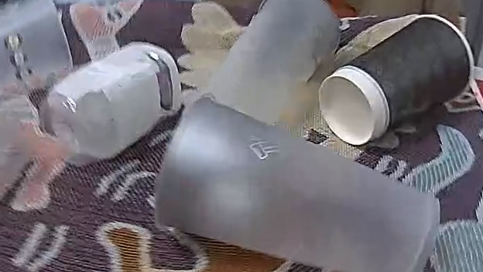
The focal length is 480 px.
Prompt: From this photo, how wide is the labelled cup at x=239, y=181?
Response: 0.07 meters

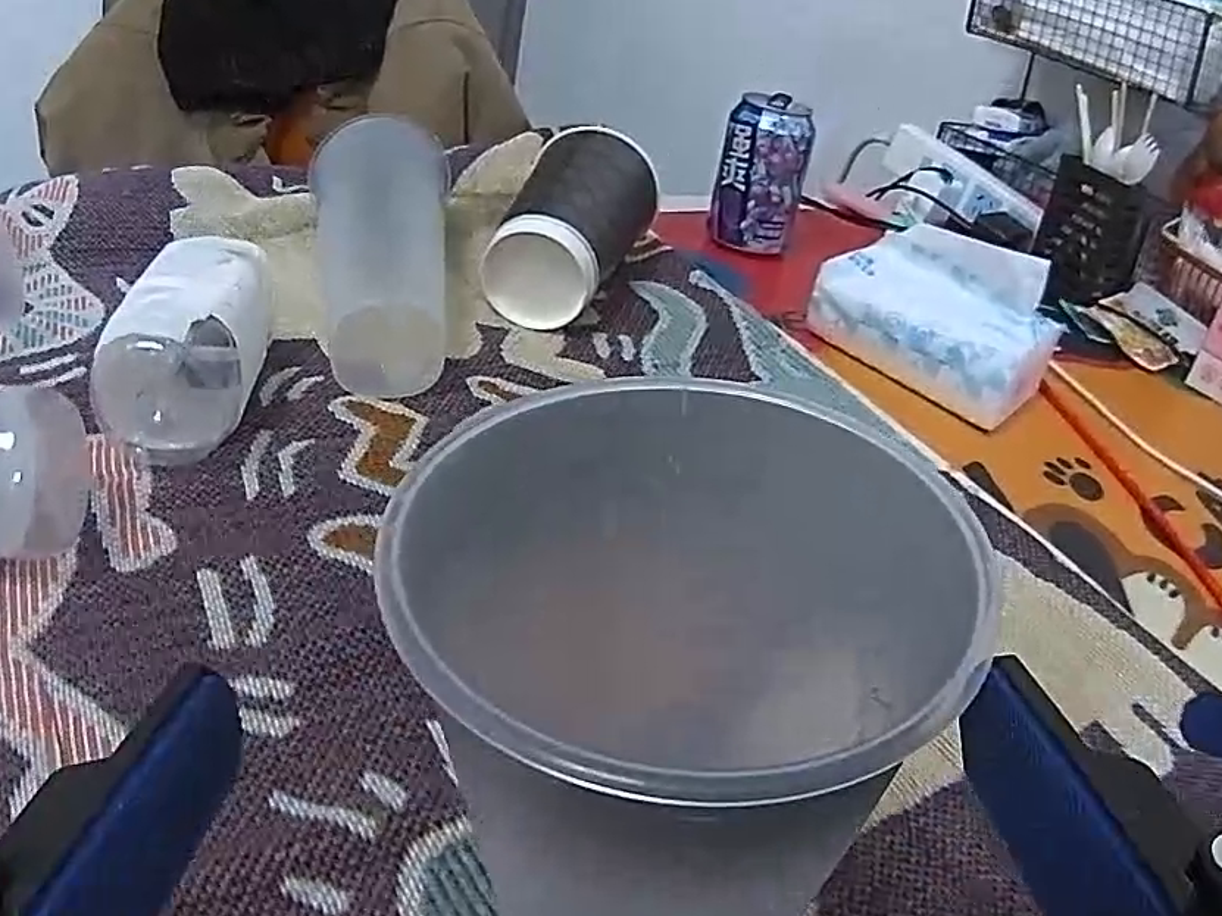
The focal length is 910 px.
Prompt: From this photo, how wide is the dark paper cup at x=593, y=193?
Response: 0.07 meters

